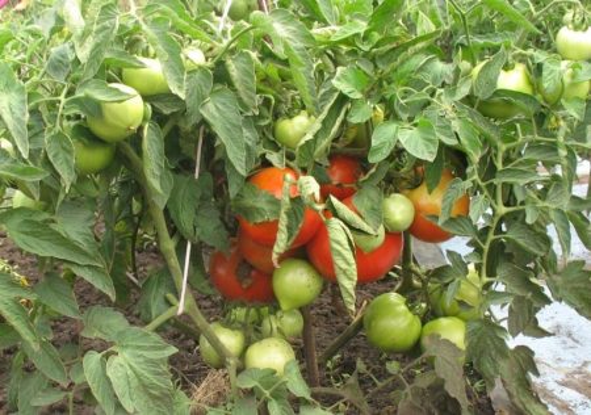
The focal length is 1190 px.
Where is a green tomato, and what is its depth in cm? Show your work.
Location: (507, 84)
Edges: (487, 116), (524, 65)
Size in pixels = √((524 − 487)² + (116 − 65)²) = 63 px
Actual size ≈ 6.2 cm
Depth = focal length × actual size ÷ size in pixels = 1190 × 6.2 ÷ 63 = 117.1 cm
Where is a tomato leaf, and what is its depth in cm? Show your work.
Location: (343, 260)
Edges: (335, 218), (352, 311)
Size in pixels = √((352 − 335)² + (311 − 218)²) = 95 px
Actual size ≈ 8.5 cm
Depth = focal length × actual size ÷ size in pixels = 1190 × 8.5 ÷ 95 = 106.5 cm
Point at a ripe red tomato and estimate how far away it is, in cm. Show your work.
Location: (363, 259)
Edges: (306, 250), (399, 258)
Size in pixels = √((399 − 306)² + (258 − 250)²) = 93 px
Actual size ≈ 9.6 cm
Depth = focal length × actual size ÷ size in pixels = 1190 × 9.6 ÷ 93 = 122.8 cm
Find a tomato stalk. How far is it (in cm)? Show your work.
Location: (172, 255)
Edges: (122, 142), (230, 371)
Size in pixels = √((230 − 122)² + (371 − 142)²) = 253 px
Actual size ≈ 25.1 cm
Depth = focal length × actual size ÷ size in pixels = 1190 × 25.1 ÷ 253 = 118.1 cm
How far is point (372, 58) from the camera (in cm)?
115.4
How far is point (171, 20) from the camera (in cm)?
107.3
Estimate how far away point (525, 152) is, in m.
1.19
